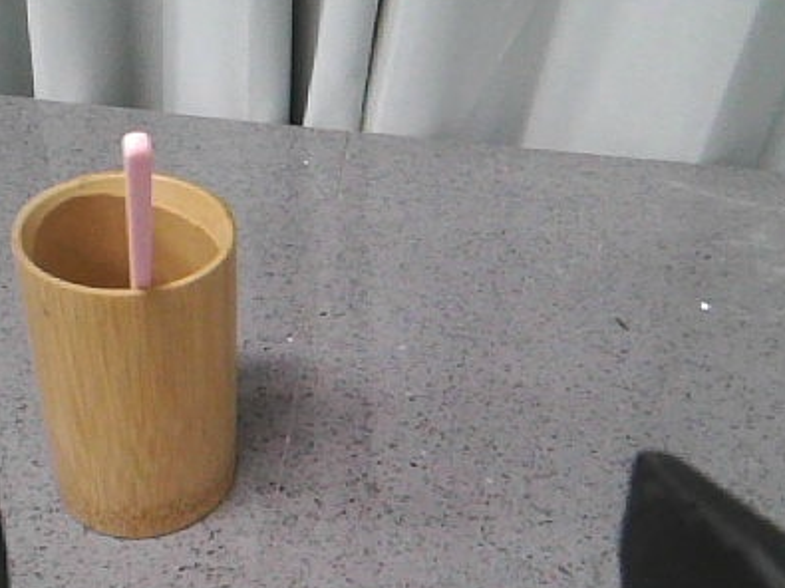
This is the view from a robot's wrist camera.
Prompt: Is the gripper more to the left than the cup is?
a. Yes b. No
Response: b

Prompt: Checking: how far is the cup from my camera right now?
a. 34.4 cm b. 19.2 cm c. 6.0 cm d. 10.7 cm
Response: a

